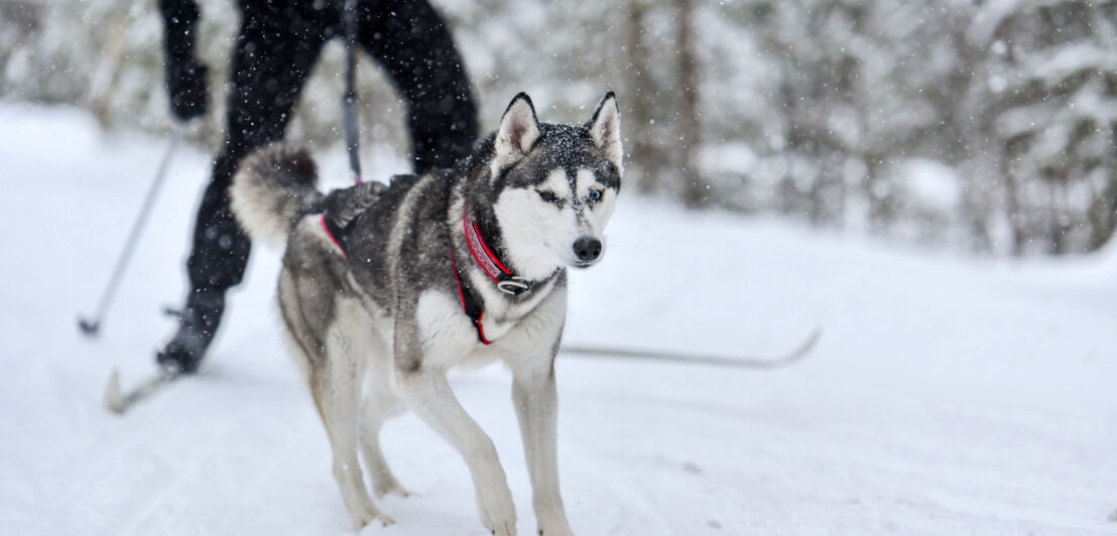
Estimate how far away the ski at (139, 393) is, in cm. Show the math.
Opposite edges: (109, 411), (173, 370)
Physical size ≈ 37.8 cm
Apparent size = √((173 - 109)² + (411 - 370)²) = 76 px
Focal length ≈ 800 px
Distance from the camera = focal length × physical size / apparent size = 800 × 37.8 / 76 = 397.9 cm
